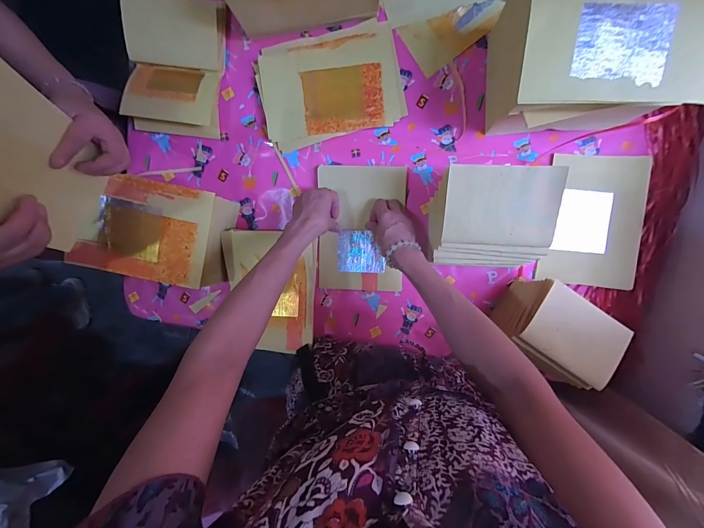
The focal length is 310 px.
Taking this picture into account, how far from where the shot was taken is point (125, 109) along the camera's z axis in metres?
0.528

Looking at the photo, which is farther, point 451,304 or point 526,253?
point 526,253

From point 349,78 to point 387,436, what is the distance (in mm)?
555

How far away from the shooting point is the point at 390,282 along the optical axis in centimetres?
59.3

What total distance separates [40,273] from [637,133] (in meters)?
1.997

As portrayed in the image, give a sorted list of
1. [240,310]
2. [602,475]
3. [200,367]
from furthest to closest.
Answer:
[240,310]
[200,367]
[602,475]

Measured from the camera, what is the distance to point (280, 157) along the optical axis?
0.573 metres

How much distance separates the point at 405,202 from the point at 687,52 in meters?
0.393

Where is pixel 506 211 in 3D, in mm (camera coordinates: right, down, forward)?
(227, -77, 448)

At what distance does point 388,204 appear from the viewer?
550mm

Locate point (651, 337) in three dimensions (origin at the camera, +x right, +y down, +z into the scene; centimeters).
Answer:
(53.4, 13.1, 54.6)

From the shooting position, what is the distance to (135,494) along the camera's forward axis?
20.5 cm

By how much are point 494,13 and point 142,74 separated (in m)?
0.611

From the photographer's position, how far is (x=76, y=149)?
1.226ft

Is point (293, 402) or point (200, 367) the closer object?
point (200, 367)

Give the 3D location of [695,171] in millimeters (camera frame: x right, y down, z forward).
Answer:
(571, -154, 508)

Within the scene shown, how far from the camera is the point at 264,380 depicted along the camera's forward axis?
144.6 centimetres

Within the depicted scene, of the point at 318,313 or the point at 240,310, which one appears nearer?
the point at 240,310

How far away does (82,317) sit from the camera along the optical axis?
4.687 feet

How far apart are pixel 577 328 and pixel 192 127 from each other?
0.749 meters

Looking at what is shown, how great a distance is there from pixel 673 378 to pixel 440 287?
43.4 centimetres

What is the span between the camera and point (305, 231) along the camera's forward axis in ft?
1.491

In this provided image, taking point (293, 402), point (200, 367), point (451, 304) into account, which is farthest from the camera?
point (293, 402)
